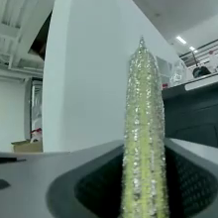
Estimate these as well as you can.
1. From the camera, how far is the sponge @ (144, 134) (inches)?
3.2 in
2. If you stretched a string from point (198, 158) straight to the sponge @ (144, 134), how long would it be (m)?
0.032 m
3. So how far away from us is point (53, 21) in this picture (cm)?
55.7 cm
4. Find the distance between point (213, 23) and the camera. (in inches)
162.3 in
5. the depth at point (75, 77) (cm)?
42.5 cm
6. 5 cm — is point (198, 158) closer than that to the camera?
nope
